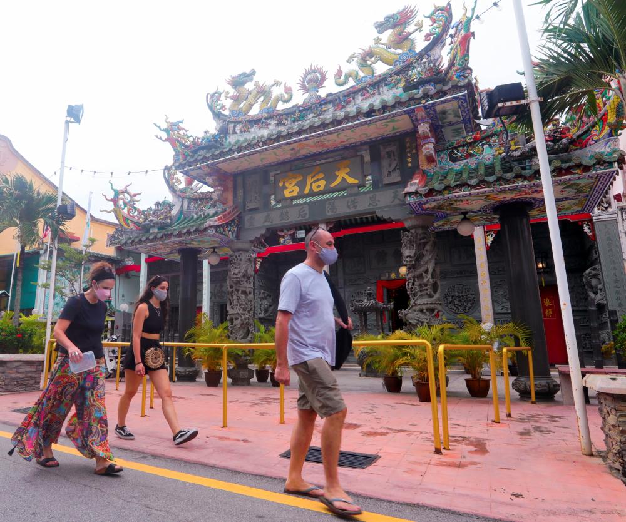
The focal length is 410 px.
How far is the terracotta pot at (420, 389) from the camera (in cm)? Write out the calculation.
Edge pixels: (421, 381), (421, 402)
True span ≈ 37.1 cm
Apparent span = 402 − 381 = 21 px
Distance from the camera = focal length × true span / apparent span = 410 × 37.1 / 21 = 724.3 cm
